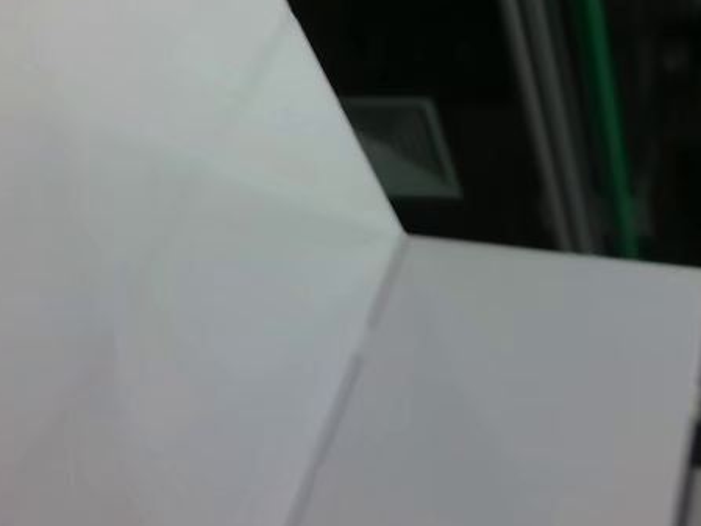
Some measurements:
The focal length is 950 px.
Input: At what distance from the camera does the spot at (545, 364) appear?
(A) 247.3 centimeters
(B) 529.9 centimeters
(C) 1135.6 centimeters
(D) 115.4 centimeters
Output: (D) 115.4 centimeters
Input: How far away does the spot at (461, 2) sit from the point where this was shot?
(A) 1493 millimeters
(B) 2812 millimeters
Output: (B) 2812 millimeters
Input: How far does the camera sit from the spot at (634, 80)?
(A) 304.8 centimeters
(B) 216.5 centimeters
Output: (A) 304.8 centimeters
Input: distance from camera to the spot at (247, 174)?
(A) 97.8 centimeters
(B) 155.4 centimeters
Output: (A) 97.8 centimeters
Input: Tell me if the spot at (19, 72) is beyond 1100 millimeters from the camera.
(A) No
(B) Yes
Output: (A) No
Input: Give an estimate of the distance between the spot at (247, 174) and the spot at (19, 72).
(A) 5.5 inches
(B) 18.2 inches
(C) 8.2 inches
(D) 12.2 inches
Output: (D) 12.2 inches
